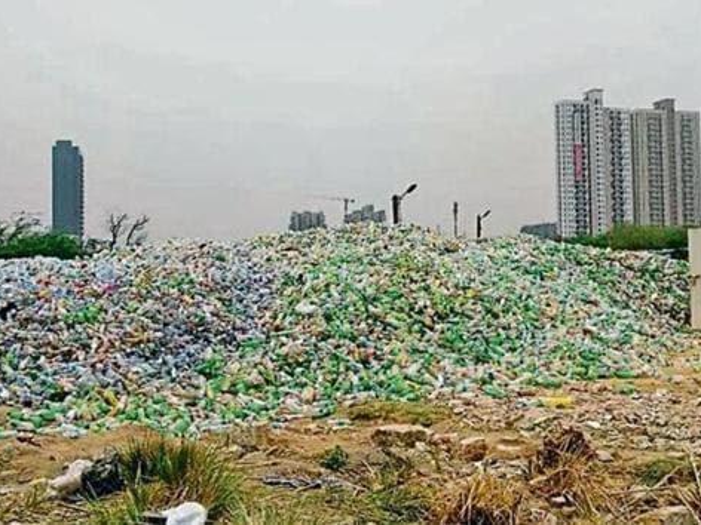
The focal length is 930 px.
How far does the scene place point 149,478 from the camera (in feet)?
13.2

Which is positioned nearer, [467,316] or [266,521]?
[266,521]

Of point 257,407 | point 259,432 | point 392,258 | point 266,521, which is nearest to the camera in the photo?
point 266,521

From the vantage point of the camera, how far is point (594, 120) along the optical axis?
24751mm

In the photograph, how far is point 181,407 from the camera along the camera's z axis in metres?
6.75

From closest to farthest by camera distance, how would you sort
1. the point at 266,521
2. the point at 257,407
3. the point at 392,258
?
the point at 266,521 → the point at 257,407 → the point at 392,258

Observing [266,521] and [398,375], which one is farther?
[398,375]

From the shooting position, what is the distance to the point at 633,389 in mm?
7322

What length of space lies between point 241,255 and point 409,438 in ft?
20.5

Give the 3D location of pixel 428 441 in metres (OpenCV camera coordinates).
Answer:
(0.46, 1.05, 5.50)

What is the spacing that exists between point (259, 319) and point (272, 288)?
3.04ft

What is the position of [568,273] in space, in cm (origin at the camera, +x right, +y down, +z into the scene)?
(299, 15, 1284)

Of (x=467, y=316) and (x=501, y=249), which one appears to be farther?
(x=501, y=249)

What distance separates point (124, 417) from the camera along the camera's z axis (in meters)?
6.34

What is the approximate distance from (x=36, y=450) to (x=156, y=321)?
332 centimetres

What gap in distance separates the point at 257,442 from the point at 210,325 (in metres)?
3.36

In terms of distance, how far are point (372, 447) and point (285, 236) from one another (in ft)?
26.5

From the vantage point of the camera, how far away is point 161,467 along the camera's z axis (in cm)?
401

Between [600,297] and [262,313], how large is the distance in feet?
15.9

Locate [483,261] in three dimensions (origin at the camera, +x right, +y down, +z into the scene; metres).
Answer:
(1.73, -0.01, 12.16)

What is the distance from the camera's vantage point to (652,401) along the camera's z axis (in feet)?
22.0

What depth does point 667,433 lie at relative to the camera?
5.61m

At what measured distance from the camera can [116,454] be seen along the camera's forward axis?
4.31 metres
